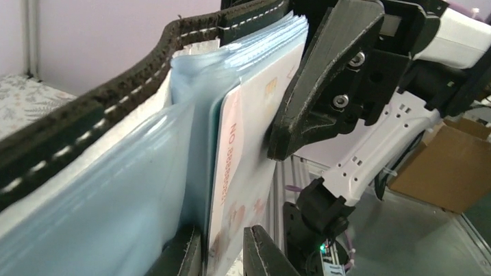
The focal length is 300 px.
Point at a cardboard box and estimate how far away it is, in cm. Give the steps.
Location: (453, 169)
Edges: (430, 203), (487, 128)
Span in pixels = √((487 − 430)² + (203 − 128)²) = 94 px
True span ≈ 25.5 cm
Depth = focal length × true span / span in pixels = 300 × 25.5 / 94 = 81.4 cm
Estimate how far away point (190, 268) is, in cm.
7.2
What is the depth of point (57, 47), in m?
0.788
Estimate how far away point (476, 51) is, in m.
0.351
